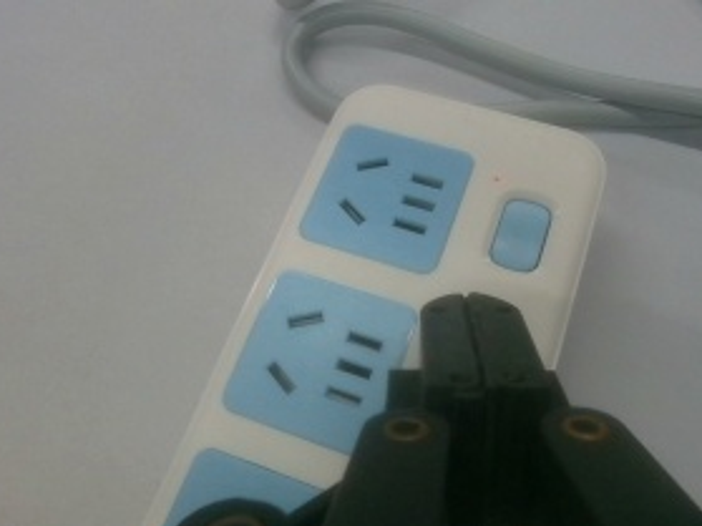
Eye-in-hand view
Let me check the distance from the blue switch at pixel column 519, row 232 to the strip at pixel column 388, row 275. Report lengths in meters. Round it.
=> 0.03 meters
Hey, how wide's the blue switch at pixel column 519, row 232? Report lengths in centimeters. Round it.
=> 1 centimeter
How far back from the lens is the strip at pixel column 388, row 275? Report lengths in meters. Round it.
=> 0.12 meters
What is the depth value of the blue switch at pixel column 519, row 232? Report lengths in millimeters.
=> 125 millimeters
